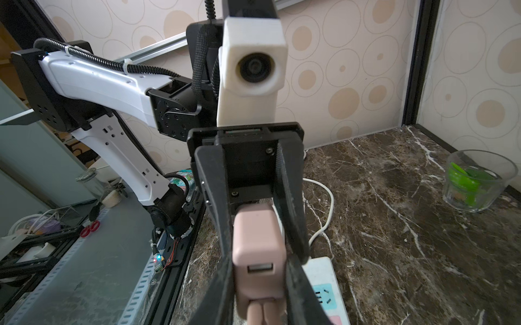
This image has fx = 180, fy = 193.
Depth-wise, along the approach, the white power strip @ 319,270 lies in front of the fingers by 5.9 in.
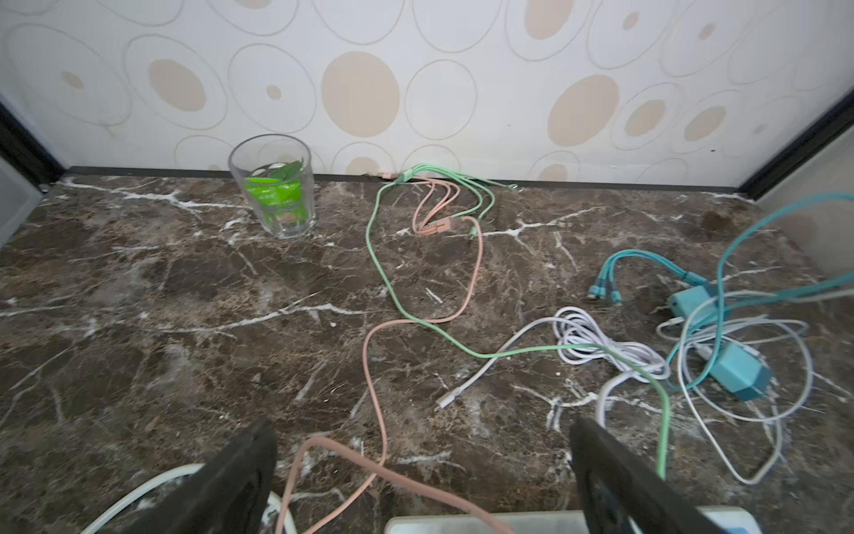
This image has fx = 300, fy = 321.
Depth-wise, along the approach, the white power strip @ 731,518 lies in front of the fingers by 2.6 in.
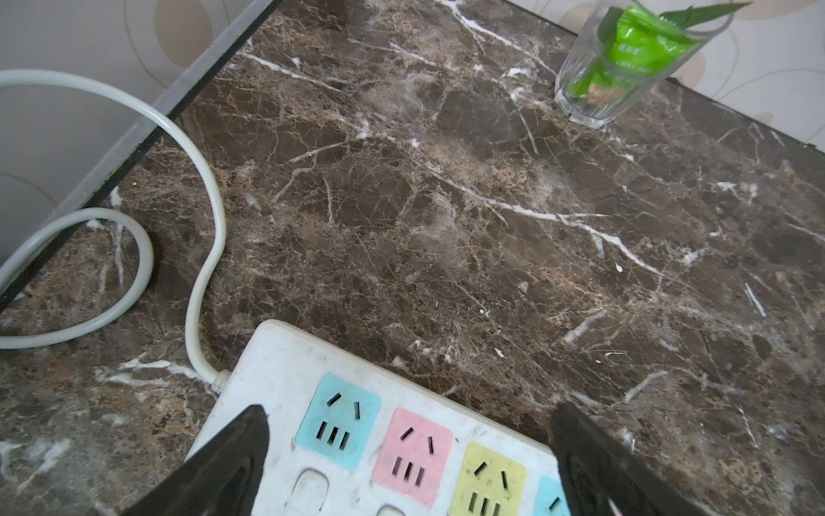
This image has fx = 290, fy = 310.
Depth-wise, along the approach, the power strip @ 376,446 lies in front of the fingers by 1.1 in.
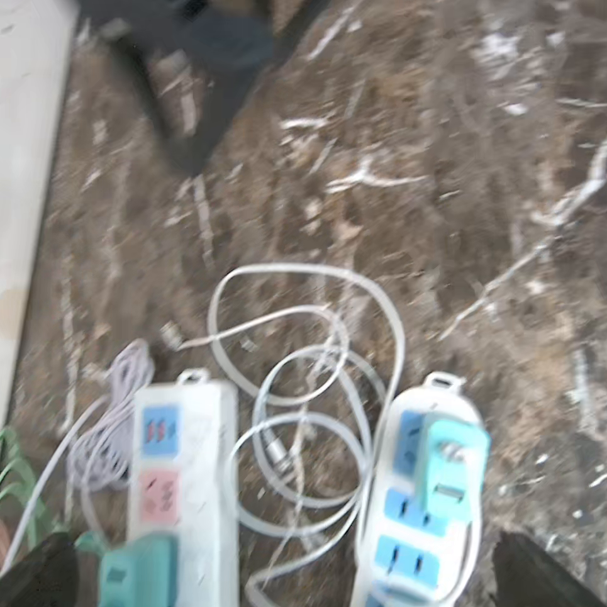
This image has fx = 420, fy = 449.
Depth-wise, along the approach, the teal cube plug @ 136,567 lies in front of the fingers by 3.8 in.
